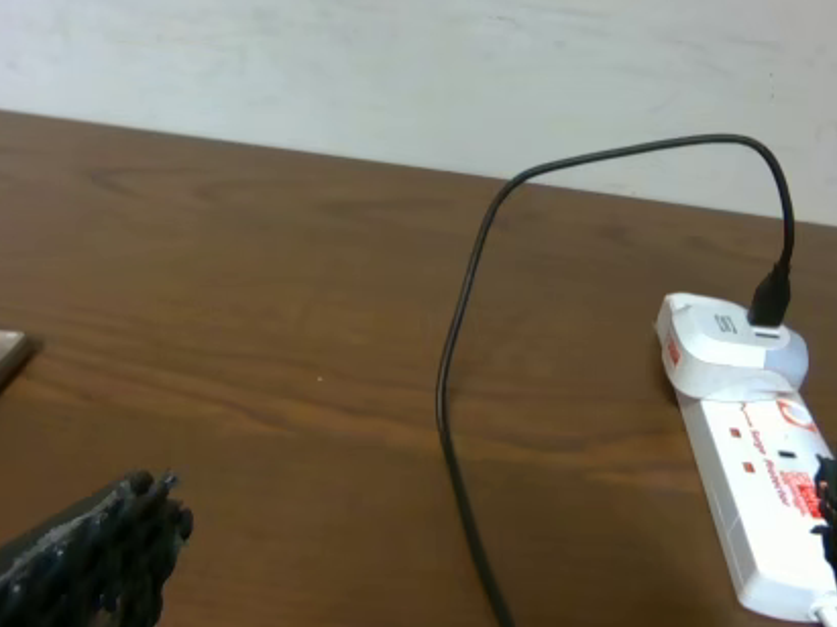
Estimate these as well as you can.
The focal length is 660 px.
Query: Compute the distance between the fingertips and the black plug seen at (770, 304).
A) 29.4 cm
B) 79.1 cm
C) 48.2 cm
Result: A
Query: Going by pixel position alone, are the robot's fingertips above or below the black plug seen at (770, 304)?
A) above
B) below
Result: B
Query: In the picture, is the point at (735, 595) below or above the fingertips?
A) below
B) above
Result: A
